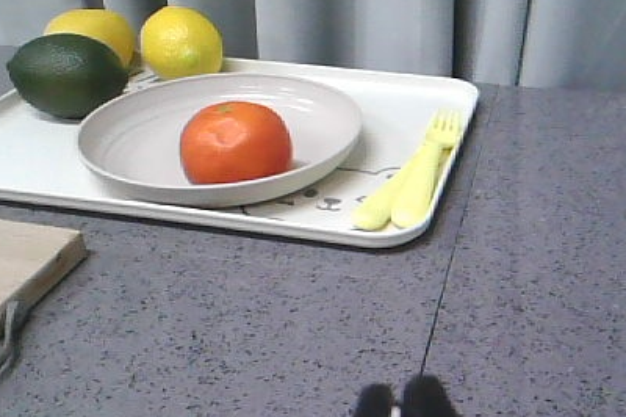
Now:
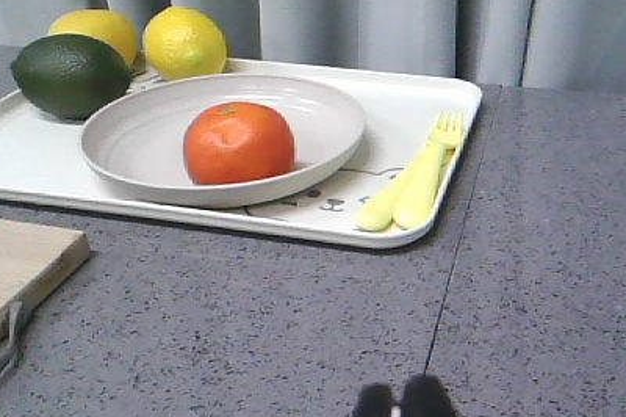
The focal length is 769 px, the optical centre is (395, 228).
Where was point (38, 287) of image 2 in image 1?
[34, 287]
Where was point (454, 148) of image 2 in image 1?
[451, 147]
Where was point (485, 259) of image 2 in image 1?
[482, 258]
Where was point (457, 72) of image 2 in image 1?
[454, 72]
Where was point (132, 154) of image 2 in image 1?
[129, 153]
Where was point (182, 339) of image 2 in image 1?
[179, 338]
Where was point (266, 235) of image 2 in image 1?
[263, 235]
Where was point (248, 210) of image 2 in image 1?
[244, 210]
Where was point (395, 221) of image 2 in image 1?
[392, 221]
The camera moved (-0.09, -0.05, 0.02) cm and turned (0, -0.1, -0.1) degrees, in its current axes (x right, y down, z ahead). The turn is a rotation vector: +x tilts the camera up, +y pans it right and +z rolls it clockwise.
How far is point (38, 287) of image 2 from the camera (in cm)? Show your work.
Same point in image 1: (34, 287)
Lens distortion: small
Without the rotation = (34, 287) rotated by (0, 0.1, 0.1) degrees = (36, 286)
Disparity in x = 36 − 38 = -2 px, too small to triangulate
Depth by eye ≈ 41.2 cm
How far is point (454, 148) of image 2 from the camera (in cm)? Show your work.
Same point in image 1: (451, 147)
Lens distortion: small
Without the rotation = (451, 147) rotated by (0, 0.1, 0.1) degrees = (452, 147)
Disparity in x = 452 − 454 = -2 px, too small to triangulate
Depth by eye ≈ 56.3 cm
